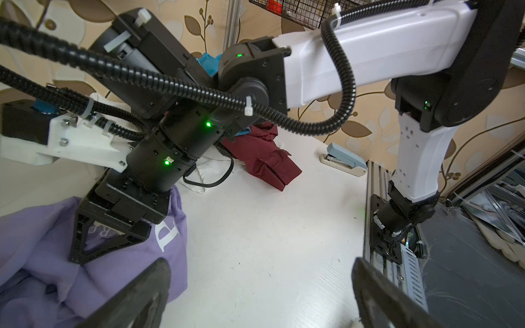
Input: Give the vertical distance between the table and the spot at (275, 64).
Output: 11.4 inches.
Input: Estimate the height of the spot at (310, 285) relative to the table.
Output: 0.0 inches.
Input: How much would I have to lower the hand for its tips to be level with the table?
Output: 9.1 inches.
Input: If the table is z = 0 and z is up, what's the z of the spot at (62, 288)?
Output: 1.0 inches.
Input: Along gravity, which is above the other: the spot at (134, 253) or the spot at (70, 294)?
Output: The spot at (134, 253).
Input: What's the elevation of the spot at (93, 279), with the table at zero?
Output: 1.3 inches.
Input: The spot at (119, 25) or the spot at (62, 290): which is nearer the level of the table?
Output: The spot at (62, 290).
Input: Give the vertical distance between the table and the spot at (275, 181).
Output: 0.8 inches.
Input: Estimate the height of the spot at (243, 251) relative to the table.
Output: 0.0 inches.
